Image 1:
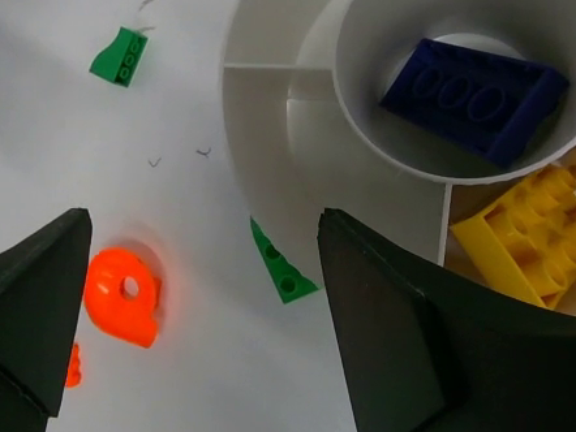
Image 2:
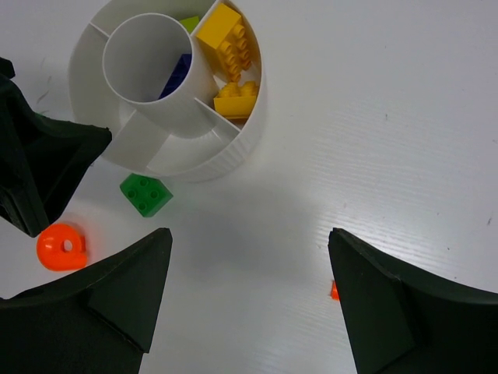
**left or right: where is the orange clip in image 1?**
left

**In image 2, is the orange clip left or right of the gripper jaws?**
left

